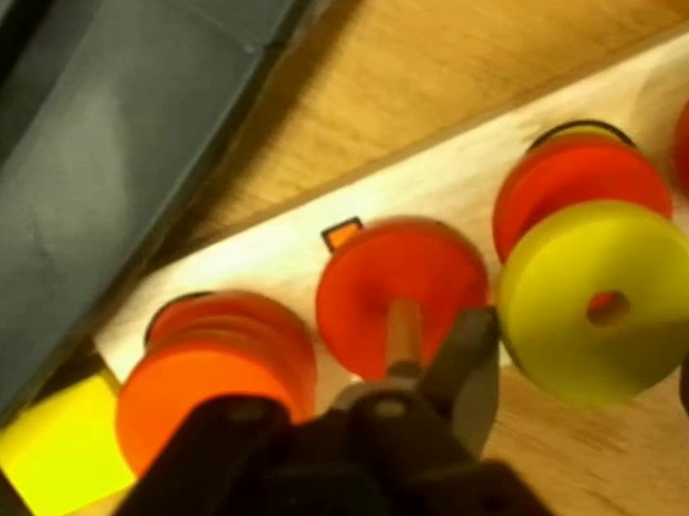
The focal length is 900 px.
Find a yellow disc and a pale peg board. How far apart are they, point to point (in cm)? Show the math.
Yellow disc: at (600, 297), depth ≈ 15.7 cm
Pale peg board: at (437, 183), depth ≈ 19.0 cm
Gap across the image ≈ 3.6 cm
Depth gap = 19.0 - 15.7 = 3.3 cm
Total distance = √(gap across the image² + depth gap²) = √(3.6² + 3.3²) = 4.9 cm
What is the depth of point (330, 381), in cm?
20.3
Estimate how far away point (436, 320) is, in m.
0.190
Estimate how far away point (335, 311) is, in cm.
18.8
